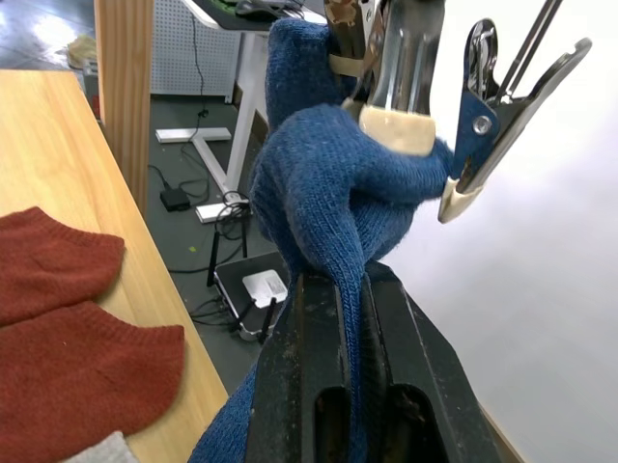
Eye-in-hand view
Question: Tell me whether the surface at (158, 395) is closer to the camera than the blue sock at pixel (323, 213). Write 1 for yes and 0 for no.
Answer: 0

